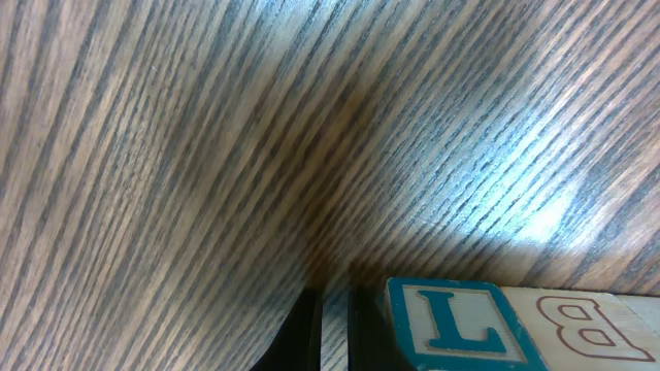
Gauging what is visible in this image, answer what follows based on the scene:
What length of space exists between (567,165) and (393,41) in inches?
1.98

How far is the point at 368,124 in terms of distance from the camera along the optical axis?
0.256 ft

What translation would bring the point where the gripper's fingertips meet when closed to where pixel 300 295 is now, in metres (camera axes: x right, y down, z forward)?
(-0.007, -0.006, -0.010)

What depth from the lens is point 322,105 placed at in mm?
77

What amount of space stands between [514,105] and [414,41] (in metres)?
0.027

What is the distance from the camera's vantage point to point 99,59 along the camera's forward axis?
0.077m

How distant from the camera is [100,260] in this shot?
9.8 centimetres

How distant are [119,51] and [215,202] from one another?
0.041 metres

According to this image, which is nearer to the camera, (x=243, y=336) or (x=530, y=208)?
(x=530, y=208)

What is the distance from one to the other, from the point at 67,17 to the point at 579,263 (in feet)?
0.452

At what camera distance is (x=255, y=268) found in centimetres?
9.5

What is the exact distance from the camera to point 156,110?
0.080 m

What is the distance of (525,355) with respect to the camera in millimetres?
66

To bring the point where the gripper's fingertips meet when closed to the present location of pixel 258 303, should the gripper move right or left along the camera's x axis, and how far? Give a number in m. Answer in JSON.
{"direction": "left", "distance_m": 0.021}

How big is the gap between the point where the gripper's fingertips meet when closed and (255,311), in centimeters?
2.3

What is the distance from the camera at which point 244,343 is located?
105 millimetres

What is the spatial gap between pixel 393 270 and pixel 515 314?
0.030 metres

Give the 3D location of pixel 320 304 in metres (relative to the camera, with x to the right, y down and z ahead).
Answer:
(-0.003, 0.033, 0.094)

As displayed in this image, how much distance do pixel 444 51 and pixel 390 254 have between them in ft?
0.169

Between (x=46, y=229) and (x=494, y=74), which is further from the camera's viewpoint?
(x=46, y=229)

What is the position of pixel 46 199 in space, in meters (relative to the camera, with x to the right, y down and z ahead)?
(-0.078, 0.004, 0.091)

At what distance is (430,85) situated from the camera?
74mm

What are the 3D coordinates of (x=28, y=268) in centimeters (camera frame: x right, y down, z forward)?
(-9.2, 2.5, 10.0)
